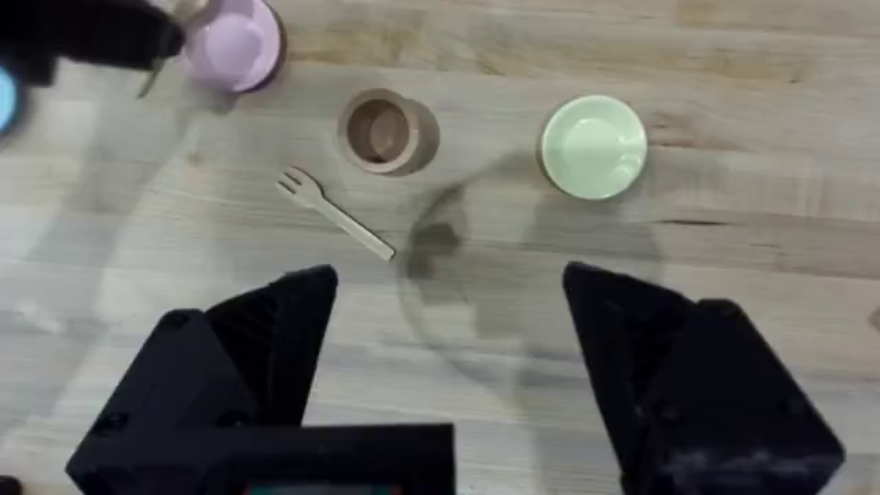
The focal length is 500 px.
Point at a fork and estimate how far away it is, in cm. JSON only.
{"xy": [337, 217], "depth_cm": 41.2}
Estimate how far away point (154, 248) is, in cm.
42.6
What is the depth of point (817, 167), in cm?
39.2
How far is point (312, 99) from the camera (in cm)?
40.8
